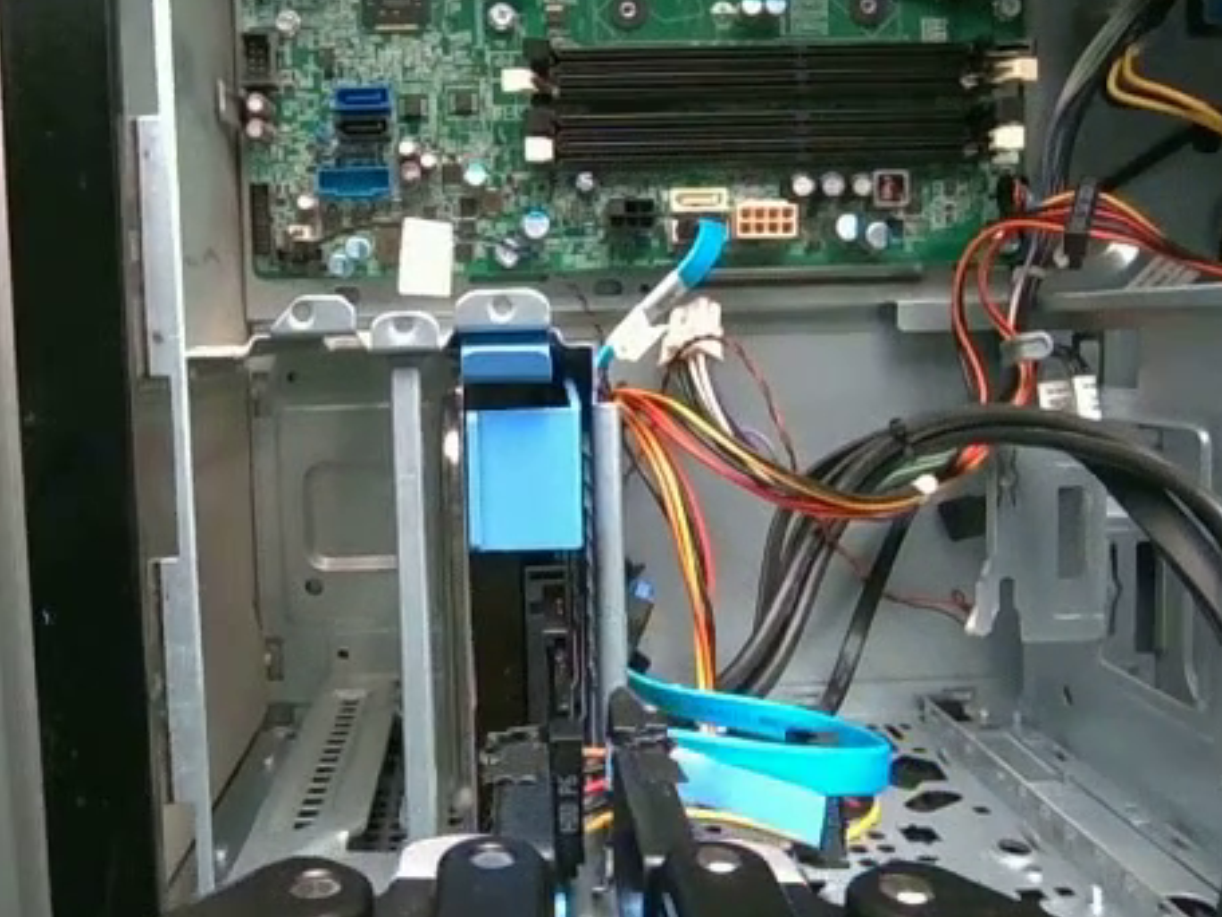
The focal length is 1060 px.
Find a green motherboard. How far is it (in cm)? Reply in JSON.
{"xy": [545, 14], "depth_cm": 32.5}
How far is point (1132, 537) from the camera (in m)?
0.343
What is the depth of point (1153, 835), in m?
0.268
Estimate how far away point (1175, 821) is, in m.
0.270
